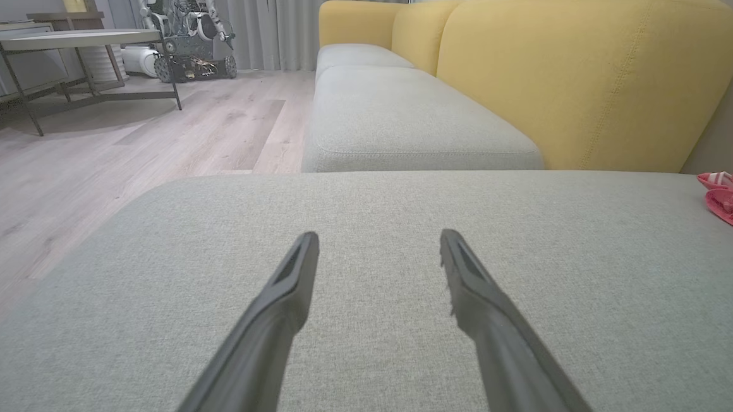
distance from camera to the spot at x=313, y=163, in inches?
Approximately 26.9 inches
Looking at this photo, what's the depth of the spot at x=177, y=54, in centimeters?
Approximately 279.8 centimeters
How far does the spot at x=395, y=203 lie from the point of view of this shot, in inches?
Approximately 15.2 inches
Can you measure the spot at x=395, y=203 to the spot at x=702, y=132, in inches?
Approximately 31.2 inches
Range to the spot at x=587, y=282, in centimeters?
Approximately 27.1 centimeters
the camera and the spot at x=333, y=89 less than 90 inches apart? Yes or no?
Yes
